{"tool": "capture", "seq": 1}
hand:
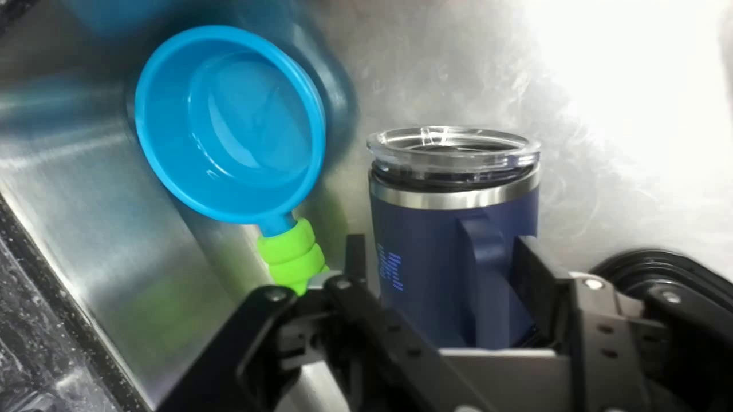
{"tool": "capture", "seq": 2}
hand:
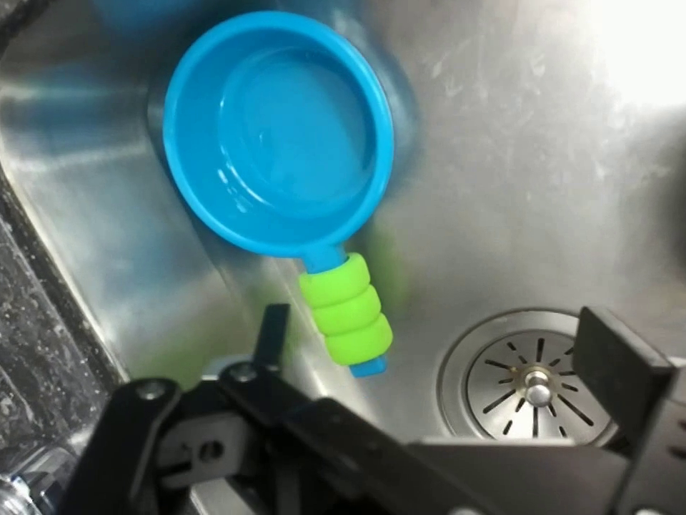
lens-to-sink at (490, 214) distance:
28.6 cm
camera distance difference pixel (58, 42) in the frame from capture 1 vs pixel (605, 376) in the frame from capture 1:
12.0 cm
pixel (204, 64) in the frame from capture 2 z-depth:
26.1 cm
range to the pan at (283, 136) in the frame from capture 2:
30.0 cm
